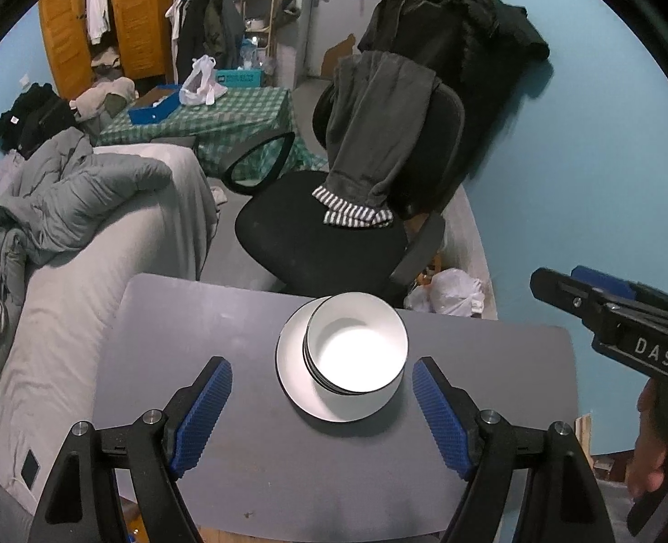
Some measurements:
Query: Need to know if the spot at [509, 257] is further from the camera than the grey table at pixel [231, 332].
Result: yep
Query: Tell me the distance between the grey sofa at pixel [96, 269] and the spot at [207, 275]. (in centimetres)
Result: approximately 54.8 cm
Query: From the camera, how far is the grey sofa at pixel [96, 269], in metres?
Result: approximately 0.611 m
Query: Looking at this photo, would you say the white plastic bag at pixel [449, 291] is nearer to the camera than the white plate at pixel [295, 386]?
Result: nope
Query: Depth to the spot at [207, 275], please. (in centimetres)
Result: approximately 113.6 cm
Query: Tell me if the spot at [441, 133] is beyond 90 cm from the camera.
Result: nope
